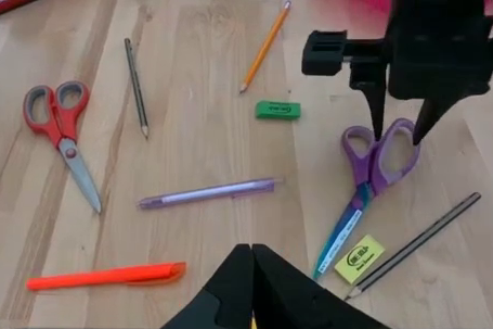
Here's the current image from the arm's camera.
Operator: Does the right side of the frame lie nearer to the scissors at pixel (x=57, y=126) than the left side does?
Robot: No.
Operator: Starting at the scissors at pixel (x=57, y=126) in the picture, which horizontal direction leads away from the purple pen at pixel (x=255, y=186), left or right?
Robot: Left.
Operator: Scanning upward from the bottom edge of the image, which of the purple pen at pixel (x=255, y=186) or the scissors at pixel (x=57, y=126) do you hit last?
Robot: The scissors.
